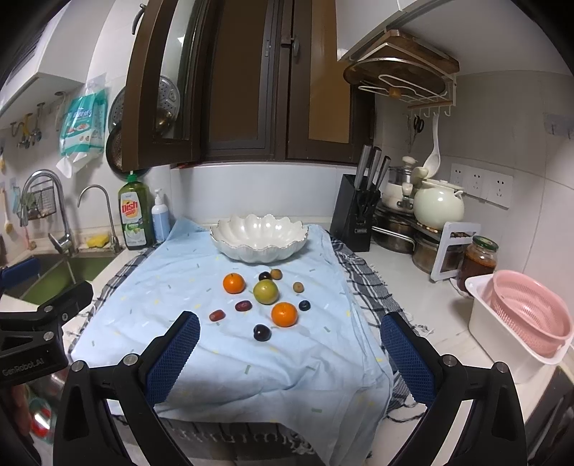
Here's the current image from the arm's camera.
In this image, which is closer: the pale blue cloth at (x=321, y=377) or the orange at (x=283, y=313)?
pale blue cloth
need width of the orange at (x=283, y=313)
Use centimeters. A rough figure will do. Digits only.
4
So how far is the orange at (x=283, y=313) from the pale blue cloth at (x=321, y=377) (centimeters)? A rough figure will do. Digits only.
13
